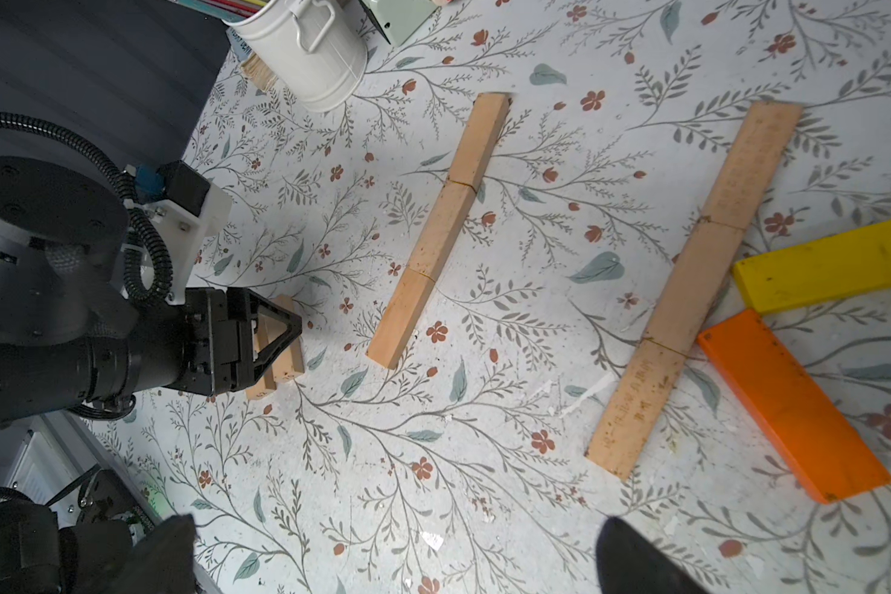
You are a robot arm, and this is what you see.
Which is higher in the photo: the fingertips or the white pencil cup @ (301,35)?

The white pencil cup @ (301,35).

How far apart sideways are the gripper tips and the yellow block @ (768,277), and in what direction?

Right by 20 centimeters.

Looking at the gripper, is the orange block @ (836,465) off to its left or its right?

Right.

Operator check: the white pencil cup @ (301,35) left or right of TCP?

Left.

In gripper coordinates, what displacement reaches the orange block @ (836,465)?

Right by 21 centimeters, down by 6 centimeters, forward by 8 centimeters.

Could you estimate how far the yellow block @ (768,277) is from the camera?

About 22 centimeters.

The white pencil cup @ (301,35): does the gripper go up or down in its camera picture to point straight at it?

Up.

